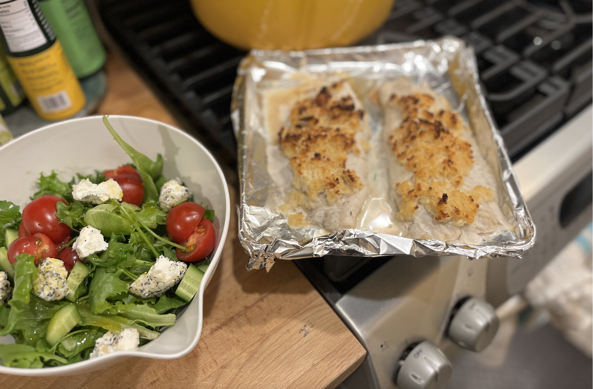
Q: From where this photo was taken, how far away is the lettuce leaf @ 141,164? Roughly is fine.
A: 0.37 meters
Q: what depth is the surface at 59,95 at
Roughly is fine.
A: 0.45 meters
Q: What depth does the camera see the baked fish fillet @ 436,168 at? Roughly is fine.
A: 0.39 meters
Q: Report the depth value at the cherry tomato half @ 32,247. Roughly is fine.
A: 0.32 meters
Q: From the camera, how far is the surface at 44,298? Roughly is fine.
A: 0.31 meters
